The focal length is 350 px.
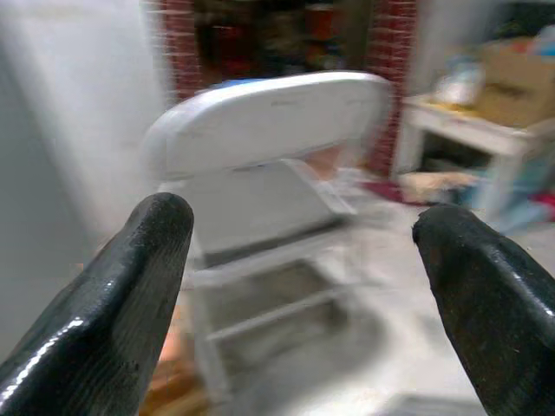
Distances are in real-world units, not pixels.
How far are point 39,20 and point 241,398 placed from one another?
101.7 centimetres

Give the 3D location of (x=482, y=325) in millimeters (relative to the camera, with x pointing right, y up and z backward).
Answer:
(42, -25, -72)

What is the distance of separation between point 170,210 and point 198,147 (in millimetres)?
515

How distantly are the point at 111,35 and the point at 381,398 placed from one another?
3.635ft

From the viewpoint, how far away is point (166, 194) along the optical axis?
10.5 centimetres

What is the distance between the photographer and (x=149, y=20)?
897mm

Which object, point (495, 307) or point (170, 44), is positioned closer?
point (495, 307)

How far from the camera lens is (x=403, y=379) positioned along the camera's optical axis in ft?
2.878

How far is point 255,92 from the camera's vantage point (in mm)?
540

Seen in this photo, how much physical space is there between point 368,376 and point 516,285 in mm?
946

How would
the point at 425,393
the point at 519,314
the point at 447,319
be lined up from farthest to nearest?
the point at 425,393 → the point at 447,319 → the point at 519,314

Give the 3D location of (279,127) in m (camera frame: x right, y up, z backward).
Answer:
(0.004, 0.134, -0.623)

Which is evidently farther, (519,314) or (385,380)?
(385,380)

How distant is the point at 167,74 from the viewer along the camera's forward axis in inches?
37.69

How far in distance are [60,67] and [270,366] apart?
36.21 inches

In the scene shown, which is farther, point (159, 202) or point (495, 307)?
point (159, 202)

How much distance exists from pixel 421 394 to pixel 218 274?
0.571 m

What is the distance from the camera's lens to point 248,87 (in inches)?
21.02

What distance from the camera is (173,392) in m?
0.835

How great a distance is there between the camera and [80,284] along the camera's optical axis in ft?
0.198

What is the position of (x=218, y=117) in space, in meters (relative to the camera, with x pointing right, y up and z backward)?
(-0.091, 0.135, -0.550)

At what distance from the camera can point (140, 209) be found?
0.093 m

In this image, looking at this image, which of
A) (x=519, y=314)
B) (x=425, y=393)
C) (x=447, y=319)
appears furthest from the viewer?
(x=425, y=393)
